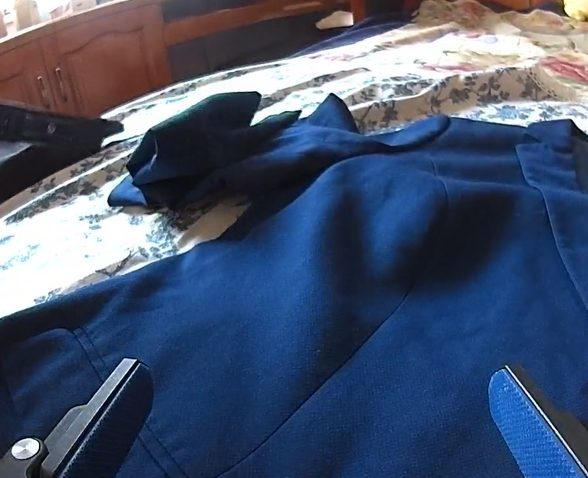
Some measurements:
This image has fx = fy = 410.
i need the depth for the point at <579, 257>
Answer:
19.1 cm
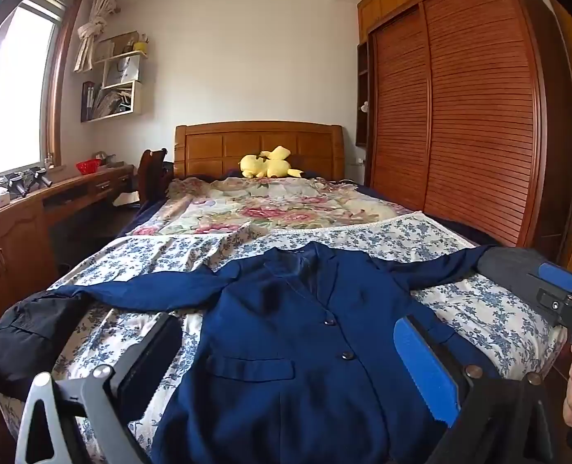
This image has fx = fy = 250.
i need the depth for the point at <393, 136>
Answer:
152.3 cm
